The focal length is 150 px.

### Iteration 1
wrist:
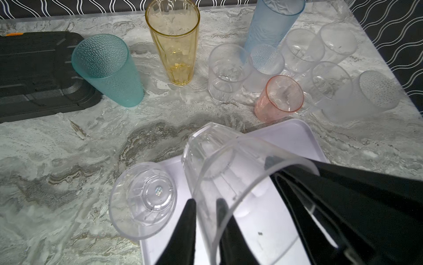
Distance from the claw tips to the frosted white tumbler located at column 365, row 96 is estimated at 14.6 inches.

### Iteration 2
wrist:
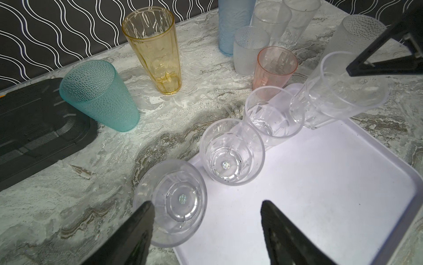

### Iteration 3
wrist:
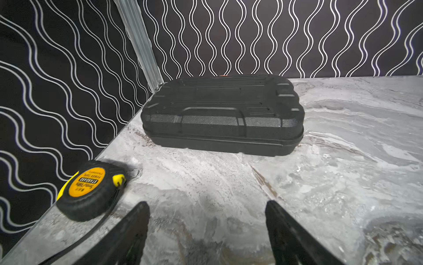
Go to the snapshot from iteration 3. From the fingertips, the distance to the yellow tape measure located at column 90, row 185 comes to 7.0 inches.
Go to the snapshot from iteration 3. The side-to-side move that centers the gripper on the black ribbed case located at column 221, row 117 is 0.7 inches to the right.
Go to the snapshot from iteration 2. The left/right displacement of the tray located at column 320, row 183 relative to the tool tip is 7.5 inches to the right.
